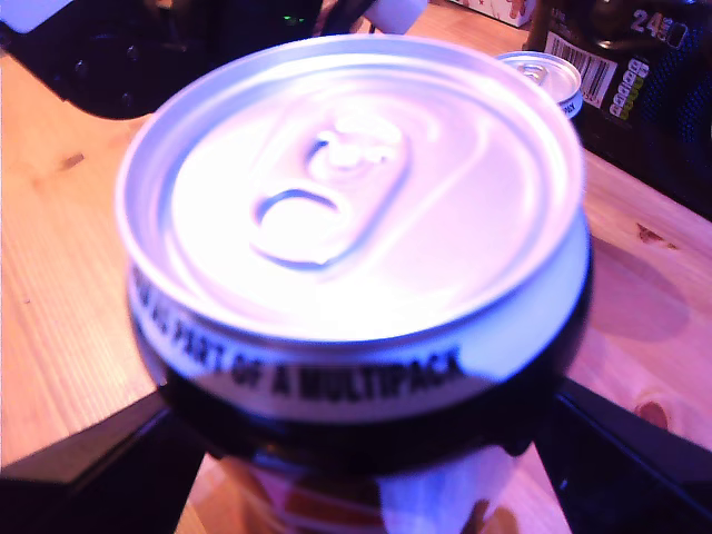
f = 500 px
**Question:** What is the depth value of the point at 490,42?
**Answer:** 51.2 centimeters

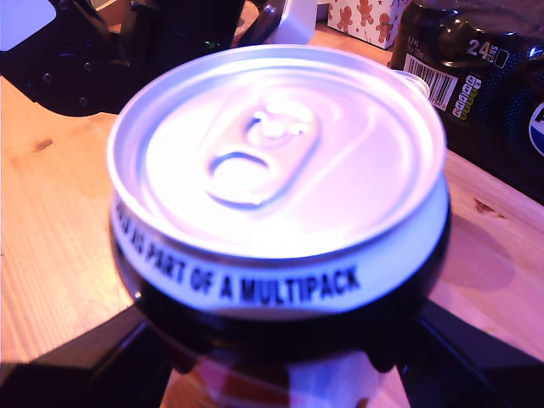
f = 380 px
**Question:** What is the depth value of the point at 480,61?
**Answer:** 32.8 centimeters

